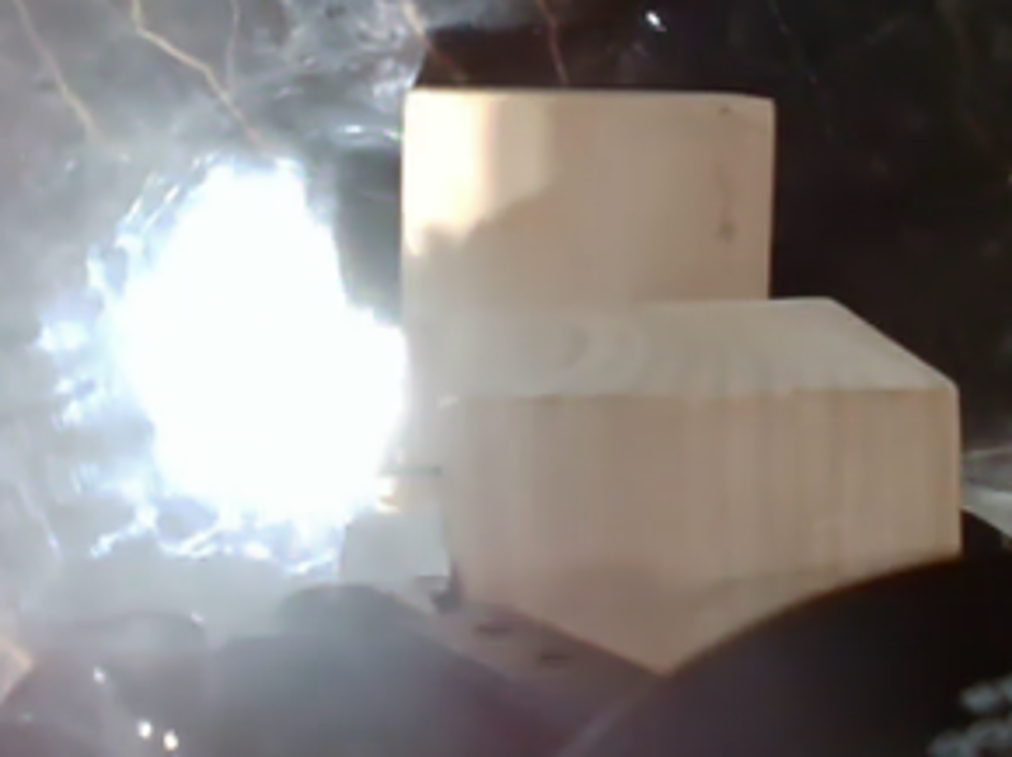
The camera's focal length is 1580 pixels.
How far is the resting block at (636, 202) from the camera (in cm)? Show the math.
Real size: about 5.8 cm
Endpoints: (403, 202), (772, 202)
Apparent size = 772 - 403 = 369 px
Depth = focal length * real size / apparent size = 1580 * 5.8 / 369 = 24.8 cm
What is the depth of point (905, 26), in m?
0.30
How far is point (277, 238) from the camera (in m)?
0.31
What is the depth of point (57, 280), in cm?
31.0
